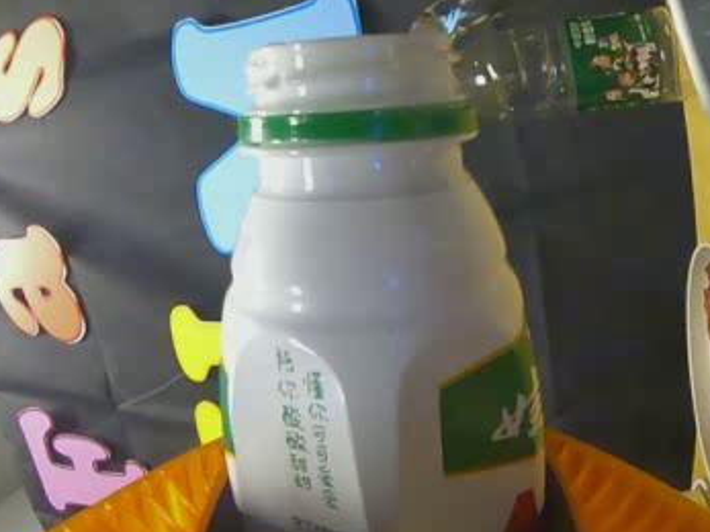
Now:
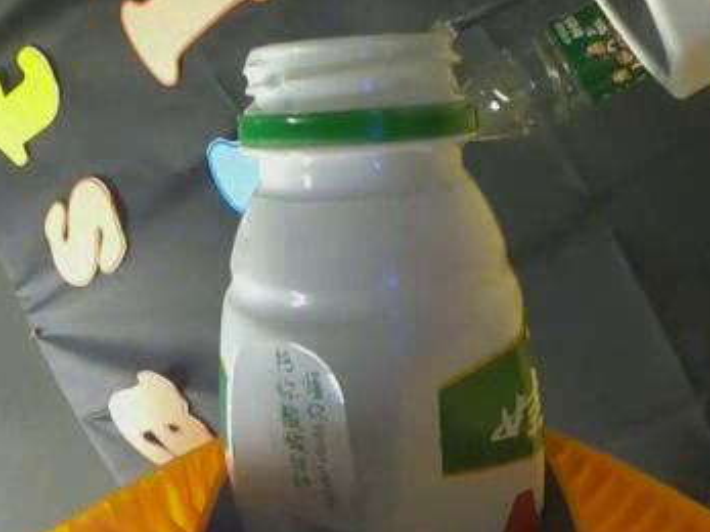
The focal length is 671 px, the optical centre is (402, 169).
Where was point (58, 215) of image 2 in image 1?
[6, 46]
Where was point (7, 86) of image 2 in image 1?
out of view
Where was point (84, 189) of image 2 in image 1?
[41, 27]
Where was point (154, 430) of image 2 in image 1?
[24, 289]
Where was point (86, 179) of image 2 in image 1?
[47, 18]
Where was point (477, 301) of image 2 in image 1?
moved
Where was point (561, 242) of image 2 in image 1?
hidden
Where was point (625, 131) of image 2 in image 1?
[582, 142]
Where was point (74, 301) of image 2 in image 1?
out of view
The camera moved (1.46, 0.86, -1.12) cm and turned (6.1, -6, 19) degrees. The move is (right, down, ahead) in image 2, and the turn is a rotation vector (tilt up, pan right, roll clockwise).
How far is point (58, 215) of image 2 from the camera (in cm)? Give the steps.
In image 1: (6, 46)
Lens distortion: too large to triangulate
Estimated depth ≈ 119.1 cm
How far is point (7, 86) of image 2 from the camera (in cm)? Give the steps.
In image 1: out of view, so can't triangulate
Estimated depth ≈ 122.6 cm
